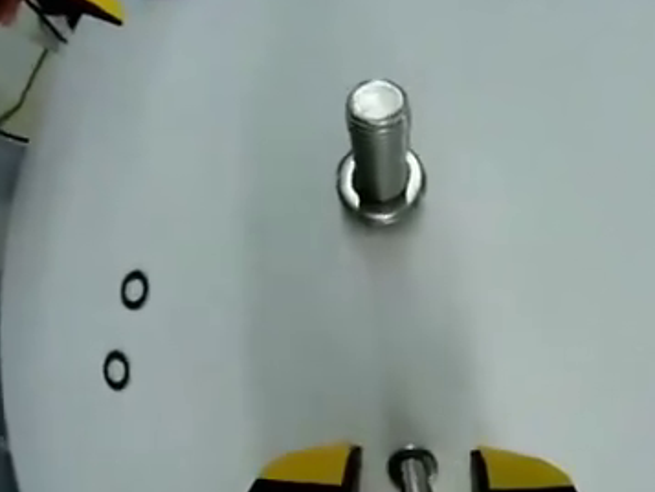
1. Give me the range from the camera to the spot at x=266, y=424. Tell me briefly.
0.148 m from the camera.
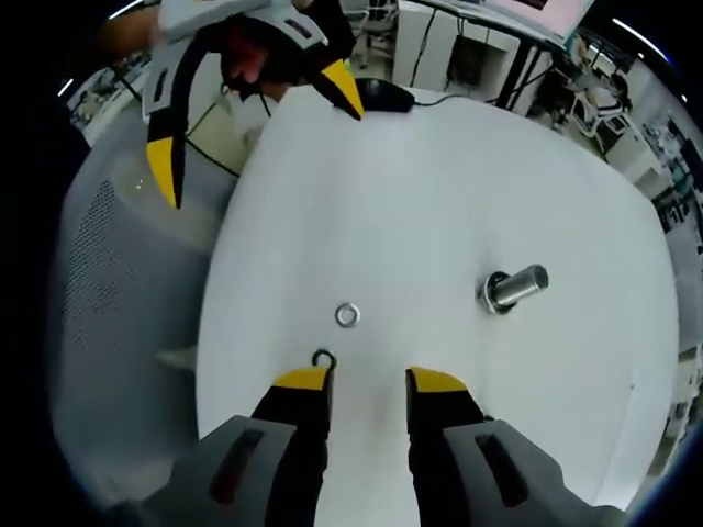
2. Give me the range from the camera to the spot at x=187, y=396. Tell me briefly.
0.157 m from the camera.
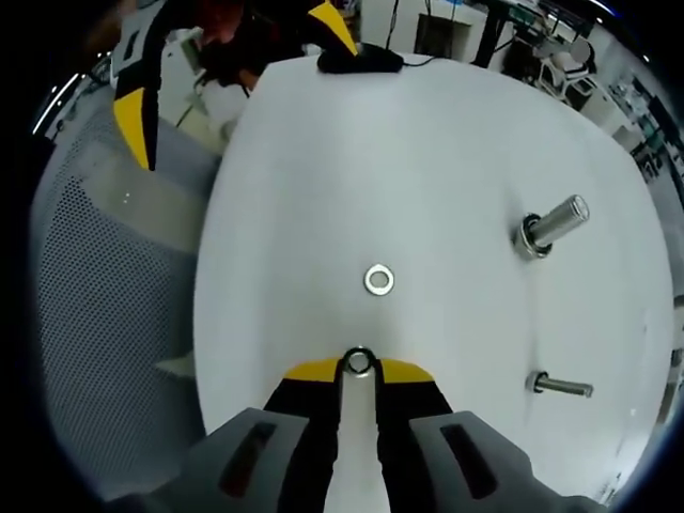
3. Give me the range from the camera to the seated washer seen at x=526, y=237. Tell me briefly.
0.129 m from the camera.
